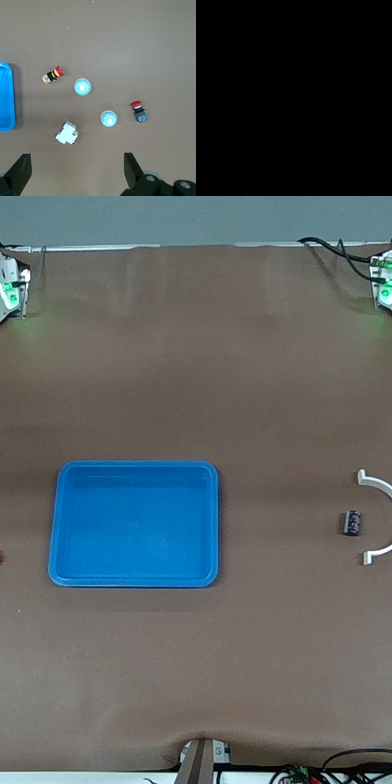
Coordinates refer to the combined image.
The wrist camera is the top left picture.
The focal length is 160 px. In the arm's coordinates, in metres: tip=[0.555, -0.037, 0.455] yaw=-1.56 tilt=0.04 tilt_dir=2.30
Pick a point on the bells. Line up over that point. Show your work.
Bells: pixel (82, 87)
Going straight down, the gripper lands at: (87, 97)
Error right in the picture ≈ -0.017 m
Error up in the picture ≈ 0.042 m
Picture right, in the arm's axes = (cos(yaw), sin(yaw)) = (cos(-1.56), sin(-1.56)) = (0.011, -1.000)
Picture up, in the arm's axes = (-sin(yaw), cos(yaw)) = (1.000, 0.011)
Move = error right · picture right + error up · picture up = -0.017 · (0.011, -1.000) + 0.042 · (1.000, 0.011) = (0.042, 0.017) m
Goal = tip + move = (0.555, -0.037) + (0.042, 0.017) = (0.597, -0.020) m
Length of the move = √(0.042² + 0.017²) = 0.045 m
Lined up already (within 0.02 m)? 0.045 ≥ 0.02, so no
